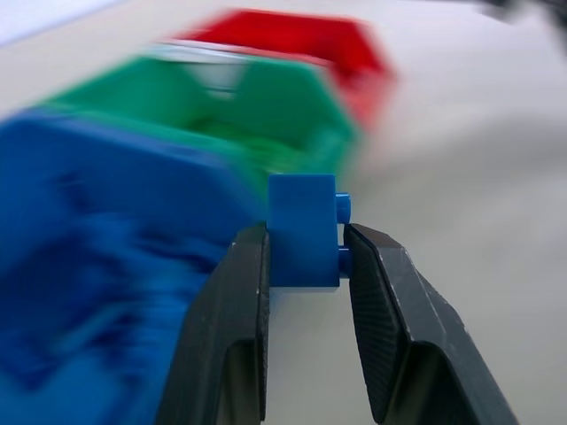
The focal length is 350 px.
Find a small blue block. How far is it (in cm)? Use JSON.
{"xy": [306, 210], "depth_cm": 9.3}
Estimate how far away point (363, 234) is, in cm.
8.7
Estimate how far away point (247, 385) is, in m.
0.060
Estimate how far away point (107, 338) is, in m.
0.167
